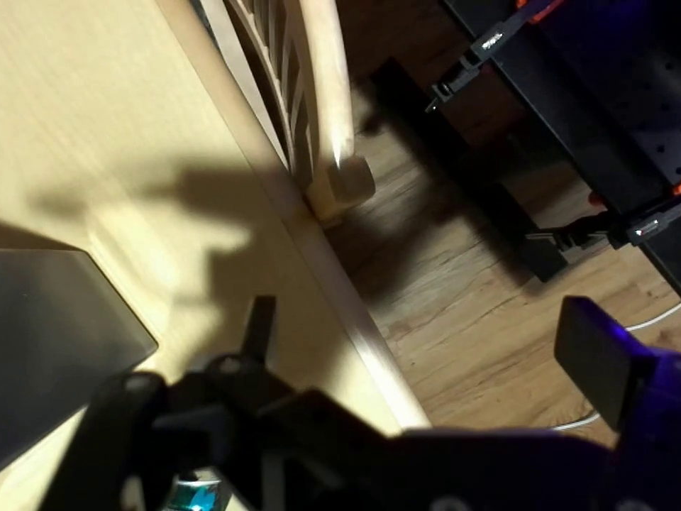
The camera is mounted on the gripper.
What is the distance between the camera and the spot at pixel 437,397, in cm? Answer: roughly 122.4 cm
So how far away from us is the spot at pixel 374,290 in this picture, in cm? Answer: roughly 121.6 cm
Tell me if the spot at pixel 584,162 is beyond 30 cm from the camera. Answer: yes
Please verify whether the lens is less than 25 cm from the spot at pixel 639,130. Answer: no
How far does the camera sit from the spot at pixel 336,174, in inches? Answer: roughly 14.7 in
